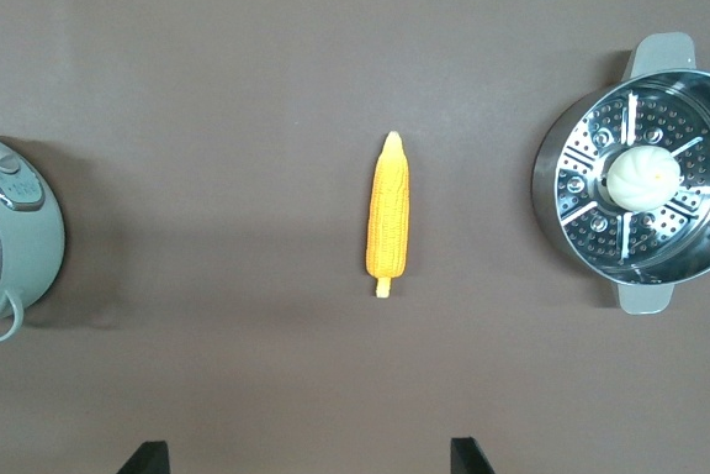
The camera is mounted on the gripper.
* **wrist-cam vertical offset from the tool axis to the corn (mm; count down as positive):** -69
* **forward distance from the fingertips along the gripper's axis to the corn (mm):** 426
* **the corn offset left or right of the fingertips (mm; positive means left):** -69
